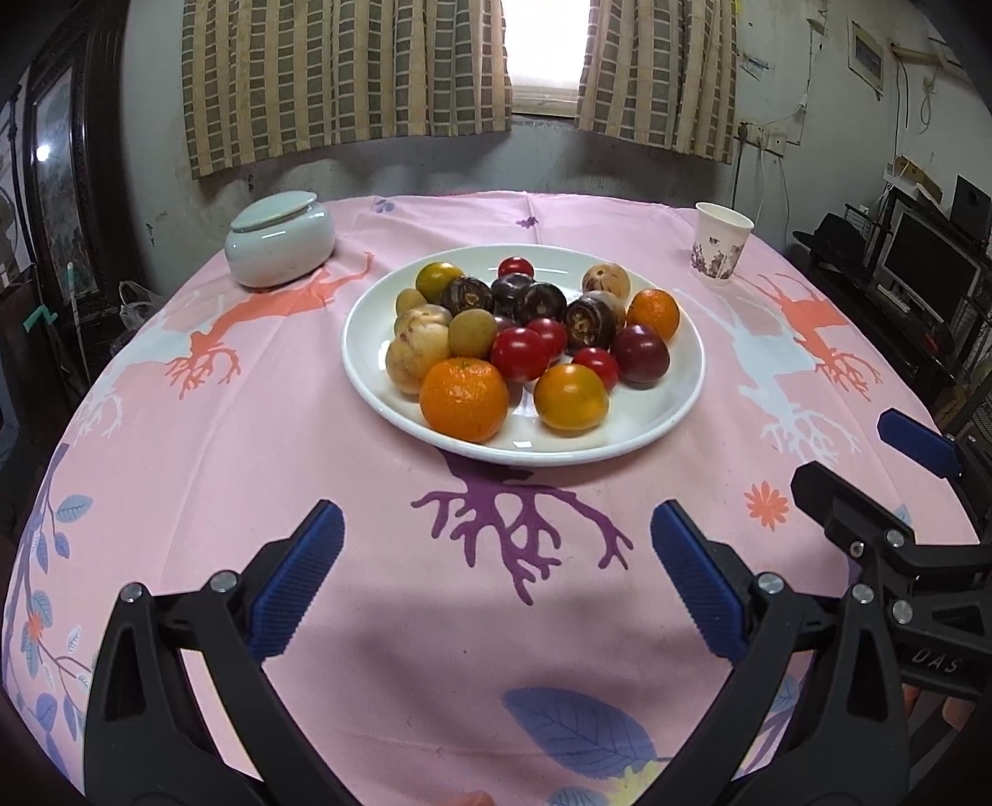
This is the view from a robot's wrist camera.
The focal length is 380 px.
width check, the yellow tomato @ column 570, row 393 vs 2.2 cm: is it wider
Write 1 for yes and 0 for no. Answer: 1
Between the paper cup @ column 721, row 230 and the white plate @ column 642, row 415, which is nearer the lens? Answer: the white plate
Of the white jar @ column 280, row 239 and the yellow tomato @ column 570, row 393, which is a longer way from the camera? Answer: the white jar
